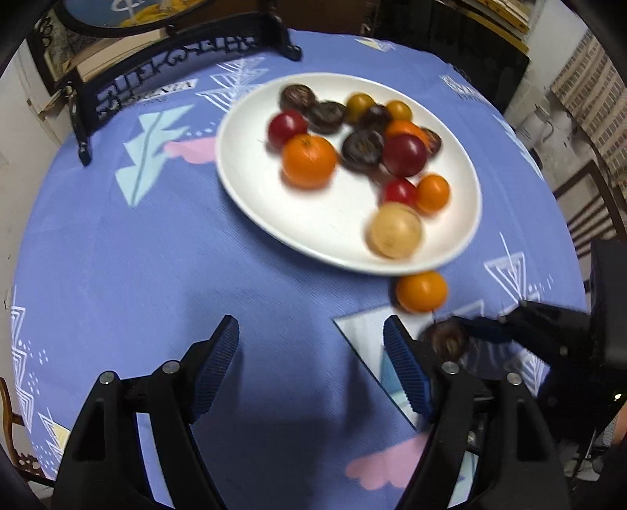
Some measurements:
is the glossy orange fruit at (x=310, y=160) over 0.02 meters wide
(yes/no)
yes
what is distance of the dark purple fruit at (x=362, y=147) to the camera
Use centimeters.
19.1 centimeters
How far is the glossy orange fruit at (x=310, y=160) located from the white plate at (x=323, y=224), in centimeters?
5.0 centimeters
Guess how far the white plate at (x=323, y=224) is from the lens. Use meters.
0.185 meters
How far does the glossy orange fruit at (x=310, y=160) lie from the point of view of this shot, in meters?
0.167 meters
